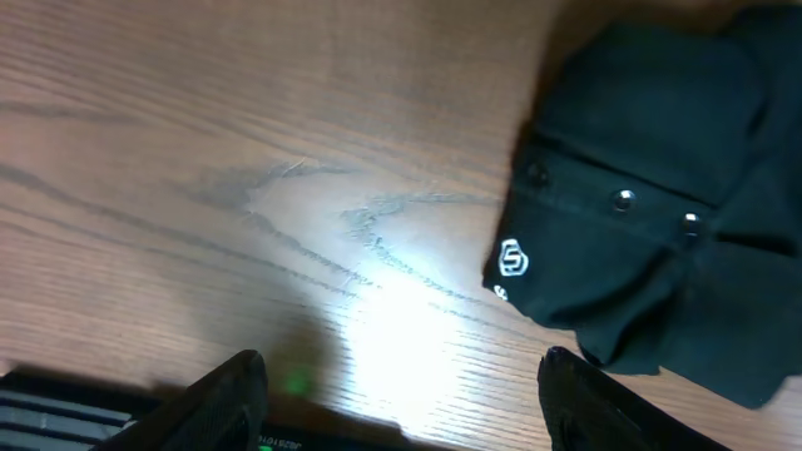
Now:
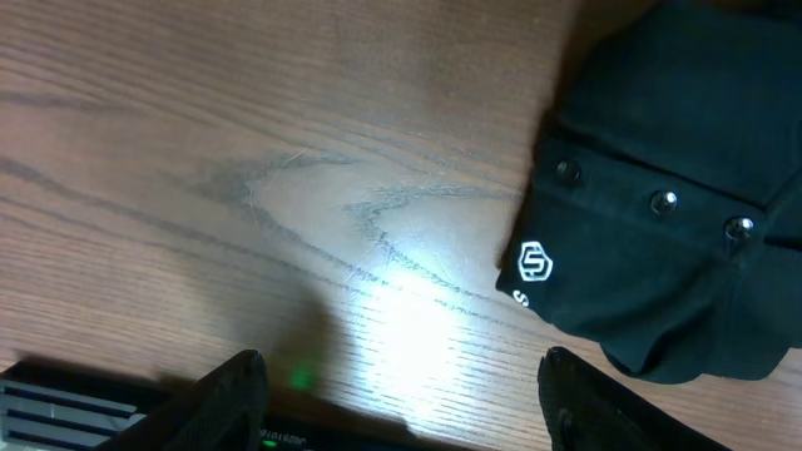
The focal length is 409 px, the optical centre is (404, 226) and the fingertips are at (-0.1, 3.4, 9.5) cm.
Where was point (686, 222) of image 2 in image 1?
[643, 218]
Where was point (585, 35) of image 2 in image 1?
[556, 54]
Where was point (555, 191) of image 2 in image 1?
[526, 191]
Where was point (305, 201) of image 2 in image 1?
[303, 208]
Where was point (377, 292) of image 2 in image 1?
[372, 296]
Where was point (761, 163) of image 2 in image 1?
[709, 165]
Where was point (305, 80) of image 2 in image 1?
[305, 94]
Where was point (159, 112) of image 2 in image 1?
[165, 122]
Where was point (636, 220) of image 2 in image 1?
[598, 216]
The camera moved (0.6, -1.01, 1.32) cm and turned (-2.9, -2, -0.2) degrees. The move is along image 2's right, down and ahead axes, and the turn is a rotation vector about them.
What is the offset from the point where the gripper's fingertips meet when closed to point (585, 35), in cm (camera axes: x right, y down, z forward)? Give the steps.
Same point in image 1: (556, 54)
Lens distortion: small
With the camera's turn undone = (556, 54) rotated by (2.9, 2, 0.2) degrees = (577, 27)
Shift in x = 577 − 585 = -8 px, too small to triangulate
Depth ≈ 22.6 cm
Right of the camera ≈ 10.1 cm
Down from the camera ≈ -10.7 cm
Offset = (right, down, depth) − fingertips = (10.1, -10.7, 22.6) − (-0.1, 3.4, 9.5) = (10.2, -14.1, 13.1) cm
If I closed now, would that point be between the fingertips? no
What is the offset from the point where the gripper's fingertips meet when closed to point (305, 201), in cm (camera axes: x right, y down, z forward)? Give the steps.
Same point in image 1: (303, 208)
Lens distortion: small
With the camera's turn undone = (303, 208) rotated by (2.9, 2, 0.2) degrees = (318, 187)
Shift in y = 187 − 201 = -14 px
Pixels from centre = 187 − 226 = -39 px
Depth = (focal length × move down − pixels from centre × move ahead) ÷ shift = (409 × (-1.01) − (-39) × 1.32) ÷ (-14) = (-413.09 − (-51.48)) ÷ (-14) = -361.61 ÷ (-14) = 25.8 cm
Right of the camera = (x − centre x) × depth ÷ focal length = (305 − 404) × 25.8 ÷ 409 = -6.2 cm
Down from the camera = (y − centre y) × depth ÷ focal length = (201 − 226) × 25.8 ÷ 409 = -1.6 cm
Offset = (right, down, depth) − fingertips = (-6.2, -1.6, 25.8) − (-0.1, 3.4, 9.5) = (-6.1, -5.0, 16.3) cm
If I closed now, would that point be between the fingertips? no
